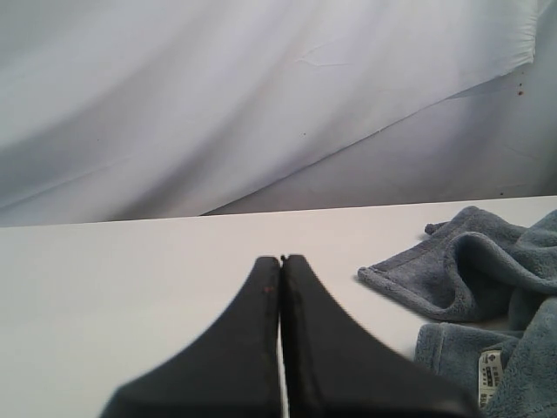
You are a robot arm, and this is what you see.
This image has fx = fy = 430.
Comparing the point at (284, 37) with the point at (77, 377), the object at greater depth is the point at (284, 37).
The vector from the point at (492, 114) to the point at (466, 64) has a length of 0.11m.
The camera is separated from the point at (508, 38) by 0.70m.
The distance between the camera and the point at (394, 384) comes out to 0.06m.
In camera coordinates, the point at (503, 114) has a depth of 0.77m.
